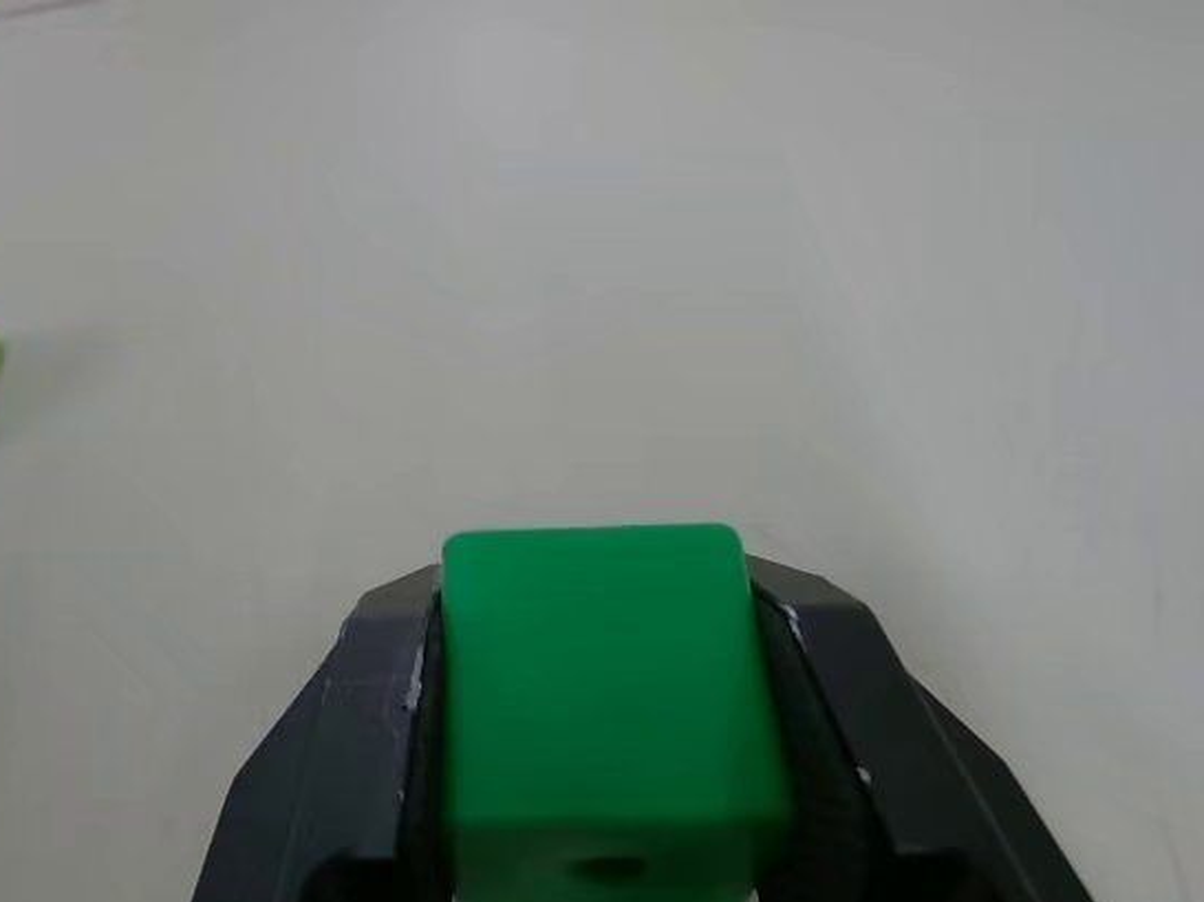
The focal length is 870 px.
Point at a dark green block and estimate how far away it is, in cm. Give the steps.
Location: (605, 704)
Endpoints: (445, 727), (776, 724)
Size in the image = √((776 - 445)² + (727 - 724)²) = 331 px
True size ≈ 2.7 cm
Depth = focal length × true size / size in the image = 870 × 2.7 / 331 = 7.1 cm
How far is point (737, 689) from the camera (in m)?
0.07
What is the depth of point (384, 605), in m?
0.08
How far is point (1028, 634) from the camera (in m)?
0.10
